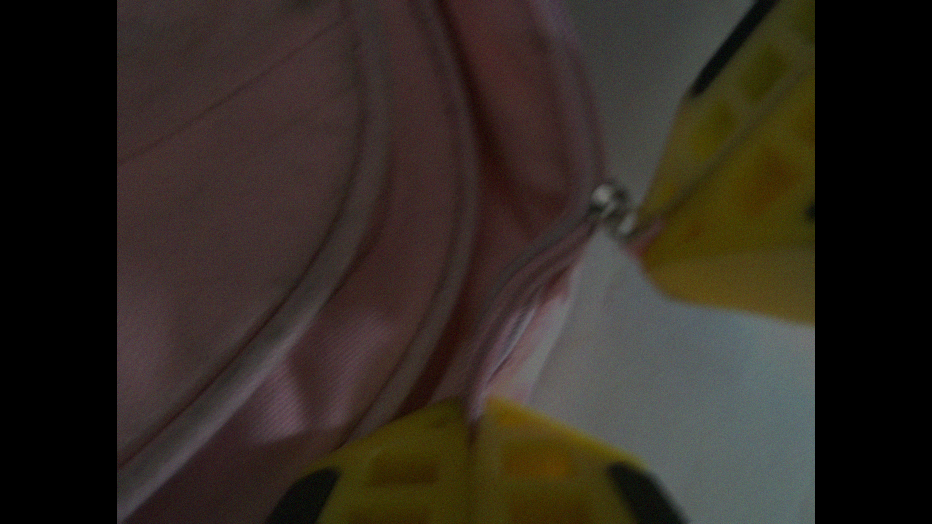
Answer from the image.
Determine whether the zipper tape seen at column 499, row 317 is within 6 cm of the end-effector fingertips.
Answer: yes
